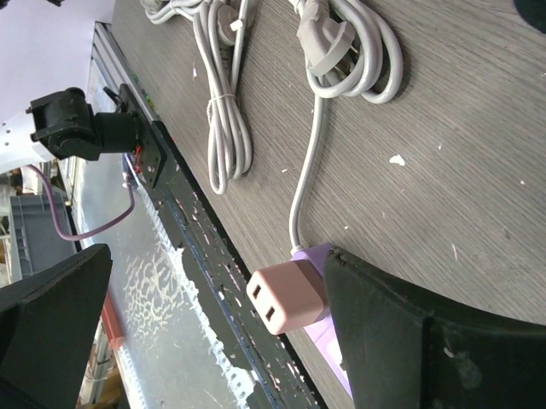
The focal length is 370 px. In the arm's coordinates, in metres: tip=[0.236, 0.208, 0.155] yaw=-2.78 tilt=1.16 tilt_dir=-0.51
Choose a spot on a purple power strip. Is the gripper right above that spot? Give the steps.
Purple power strip: pixel (320, 331)
Going straight down, the gripper lands at: (409, 224)
Offset right in the picture ≈ -0.046 m
Offset up in the picture ≈ -0.081 m
Picture right, in the arm's axes = (cos(yaw), sin(yaw)) = (cos(-2.78), sin(-2.78)) = (-0.935, -0.354)
Picture up, in the arm's axes = (-sin(yaw), cos(yaw)) = (0.354, -0.935)
Move = offset right · picture right + offset up · picture up = -0.046 · (-0.935, -0.354) + (-0.081) · (0.354, -0.935) = (0.014, 0.092) m
Target = tip + move = (0.236, 0.208) + (0.014, 0.092) = (0.250, 0.300) m
Length of the move = √(0.014² + 0.092²) = 0.093 m
Lined up (within 0.02 m)? 0.093 ≥ 0.02, so no
